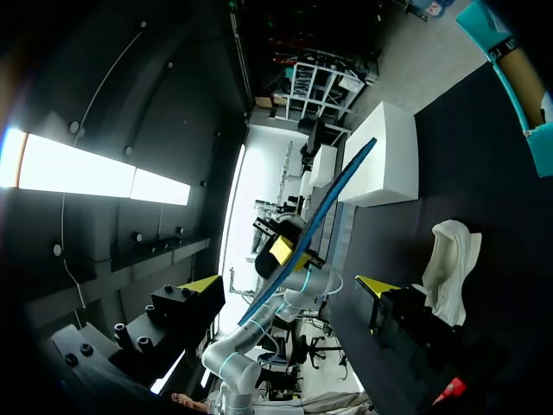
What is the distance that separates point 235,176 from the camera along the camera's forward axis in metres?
4.78

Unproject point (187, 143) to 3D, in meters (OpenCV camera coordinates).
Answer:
(-2.165, -1.485, 3.230)

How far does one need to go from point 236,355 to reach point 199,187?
15.110 ft

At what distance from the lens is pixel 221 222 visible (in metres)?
4.82

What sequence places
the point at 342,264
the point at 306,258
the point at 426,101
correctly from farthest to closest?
the point at 426,101, the point at 342,264, the point at 306,258

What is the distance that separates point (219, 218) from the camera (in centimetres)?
481.8

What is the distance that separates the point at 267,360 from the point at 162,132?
163.28 inches

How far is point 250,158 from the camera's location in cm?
493.2

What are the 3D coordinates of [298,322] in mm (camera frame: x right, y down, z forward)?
(243, 3007, 4316)

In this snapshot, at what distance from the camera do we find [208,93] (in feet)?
10.72

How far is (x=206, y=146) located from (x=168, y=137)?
1.65 meters

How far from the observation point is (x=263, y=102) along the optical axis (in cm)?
422.0

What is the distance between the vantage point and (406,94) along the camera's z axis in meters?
1.46

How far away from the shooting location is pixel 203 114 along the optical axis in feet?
11.30

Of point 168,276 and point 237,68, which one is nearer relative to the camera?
point 237,68

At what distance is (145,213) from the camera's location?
234.0 centimetres

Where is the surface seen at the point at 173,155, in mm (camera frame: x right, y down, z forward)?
(-2228, -1104, 2836)

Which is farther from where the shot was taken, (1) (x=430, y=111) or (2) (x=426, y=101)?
(2) (x=426, y=101)

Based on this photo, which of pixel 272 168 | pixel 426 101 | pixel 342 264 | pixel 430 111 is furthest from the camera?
pixel 272 168

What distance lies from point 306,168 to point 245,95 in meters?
2.68

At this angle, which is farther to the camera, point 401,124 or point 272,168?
point 272,168

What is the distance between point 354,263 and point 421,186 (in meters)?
0.50

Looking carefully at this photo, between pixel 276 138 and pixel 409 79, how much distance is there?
4.05 meters
